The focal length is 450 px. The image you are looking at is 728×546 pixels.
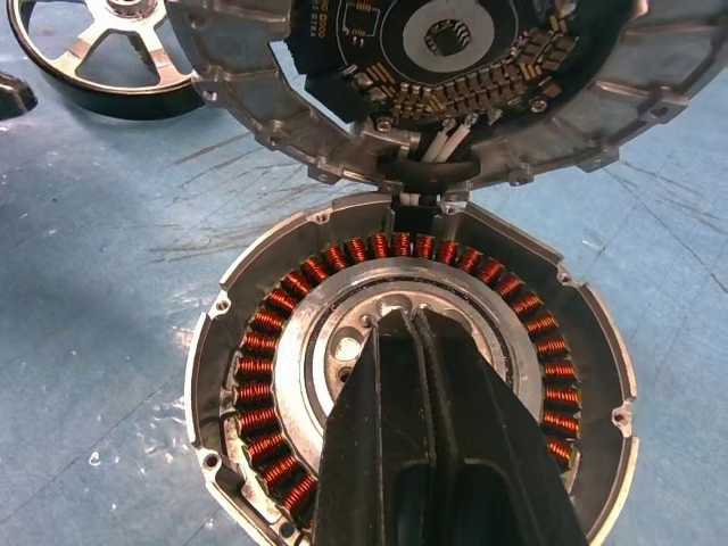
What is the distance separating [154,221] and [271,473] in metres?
0.099

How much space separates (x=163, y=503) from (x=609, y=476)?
0.337 feet

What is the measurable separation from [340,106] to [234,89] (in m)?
0.021

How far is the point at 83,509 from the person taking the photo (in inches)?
4.21

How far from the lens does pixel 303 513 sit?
9.0 cm

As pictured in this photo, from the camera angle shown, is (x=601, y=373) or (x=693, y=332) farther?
(x=693, y=332)

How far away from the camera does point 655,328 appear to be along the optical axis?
5.66 inches

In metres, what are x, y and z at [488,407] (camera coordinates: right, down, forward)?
(0.019, 0.019, 0.064)

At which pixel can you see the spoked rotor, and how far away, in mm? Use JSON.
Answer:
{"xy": [108, 51], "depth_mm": 193}

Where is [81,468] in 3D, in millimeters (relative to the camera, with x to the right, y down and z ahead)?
(-70, 48, 111)

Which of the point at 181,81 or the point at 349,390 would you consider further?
the point at 181,81

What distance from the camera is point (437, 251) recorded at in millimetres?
114

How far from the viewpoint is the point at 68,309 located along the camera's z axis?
5.22 inches

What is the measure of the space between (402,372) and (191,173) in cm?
12.6

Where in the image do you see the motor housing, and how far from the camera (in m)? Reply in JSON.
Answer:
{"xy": [253, 274], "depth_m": 0.107}

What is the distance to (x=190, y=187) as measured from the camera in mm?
161

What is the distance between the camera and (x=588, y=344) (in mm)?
104

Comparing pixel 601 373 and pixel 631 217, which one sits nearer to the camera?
pixel 601 373

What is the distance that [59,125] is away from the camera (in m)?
0.171
